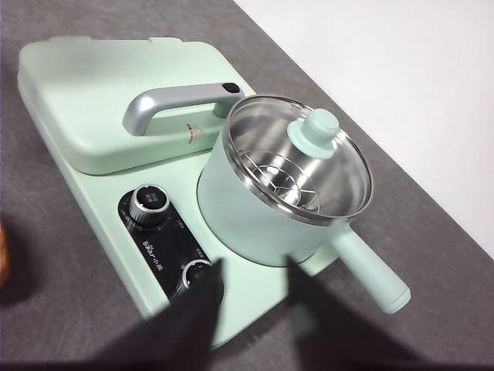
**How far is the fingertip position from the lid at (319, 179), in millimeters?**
~270 mm

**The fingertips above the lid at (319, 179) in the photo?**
no

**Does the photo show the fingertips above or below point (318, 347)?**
above

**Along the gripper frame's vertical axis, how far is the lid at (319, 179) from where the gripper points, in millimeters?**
down: 61 mm

